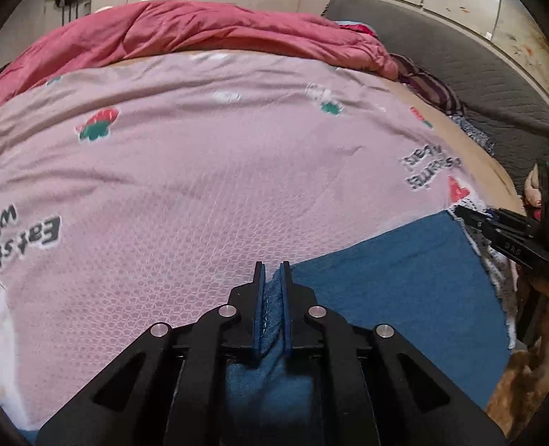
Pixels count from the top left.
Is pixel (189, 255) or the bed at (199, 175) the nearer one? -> pixel (189, 255)
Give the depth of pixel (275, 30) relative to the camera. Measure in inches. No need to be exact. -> 19 in
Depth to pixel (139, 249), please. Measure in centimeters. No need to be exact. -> 11 cm
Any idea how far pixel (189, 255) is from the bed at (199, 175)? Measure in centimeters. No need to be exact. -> 6 cm
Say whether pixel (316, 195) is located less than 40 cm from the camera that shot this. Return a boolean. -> true
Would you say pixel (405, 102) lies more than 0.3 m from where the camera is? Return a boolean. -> true
